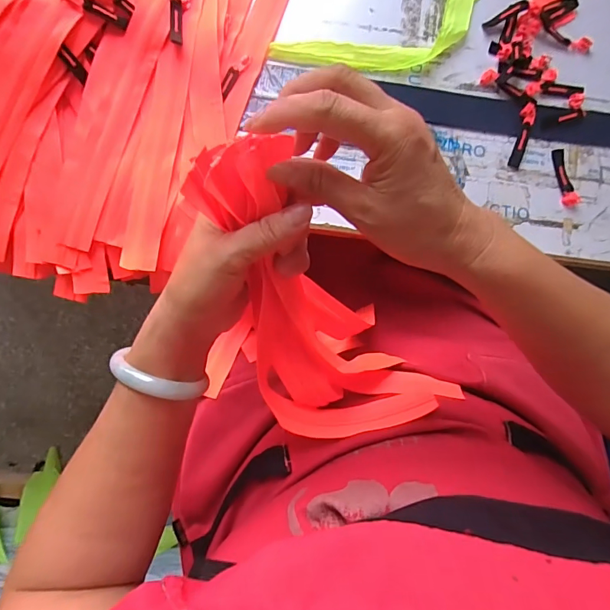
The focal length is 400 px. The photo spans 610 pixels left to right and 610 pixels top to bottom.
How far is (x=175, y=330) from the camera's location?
25.6 centimetres

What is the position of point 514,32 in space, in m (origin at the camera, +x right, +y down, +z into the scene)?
(0.225, -0.294, 0.421)

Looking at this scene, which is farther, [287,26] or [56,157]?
[287,26]

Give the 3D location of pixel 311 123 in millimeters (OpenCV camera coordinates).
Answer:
(3, -93, 202)

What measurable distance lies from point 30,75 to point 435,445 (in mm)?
464

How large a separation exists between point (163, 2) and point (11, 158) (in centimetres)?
20.5

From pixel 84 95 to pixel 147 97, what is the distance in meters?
0.055

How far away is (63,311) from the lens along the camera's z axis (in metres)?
1.079

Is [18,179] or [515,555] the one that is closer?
[515,555]

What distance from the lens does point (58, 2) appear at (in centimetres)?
33.3

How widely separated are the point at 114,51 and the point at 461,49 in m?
0.353

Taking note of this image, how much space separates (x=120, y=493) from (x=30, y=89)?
34.4cm

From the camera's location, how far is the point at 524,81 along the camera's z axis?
419 mm

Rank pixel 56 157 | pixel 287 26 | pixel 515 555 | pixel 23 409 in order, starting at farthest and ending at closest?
pixel 23 409, pixel 287 26, pixel 56 157, pixel 515 555

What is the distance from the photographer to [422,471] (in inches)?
11.98

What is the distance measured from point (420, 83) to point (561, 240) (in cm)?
22.2

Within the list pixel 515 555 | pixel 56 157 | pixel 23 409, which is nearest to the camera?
pixel 515 555

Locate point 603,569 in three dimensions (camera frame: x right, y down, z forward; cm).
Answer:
(13.4, 11.8, 18.5)

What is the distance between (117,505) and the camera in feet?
0.906

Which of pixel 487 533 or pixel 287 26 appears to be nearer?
pixel 487 533

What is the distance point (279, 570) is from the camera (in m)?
0.217

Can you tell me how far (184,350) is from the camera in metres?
0.270

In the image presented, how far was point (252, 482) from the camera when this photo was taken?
35.7cm
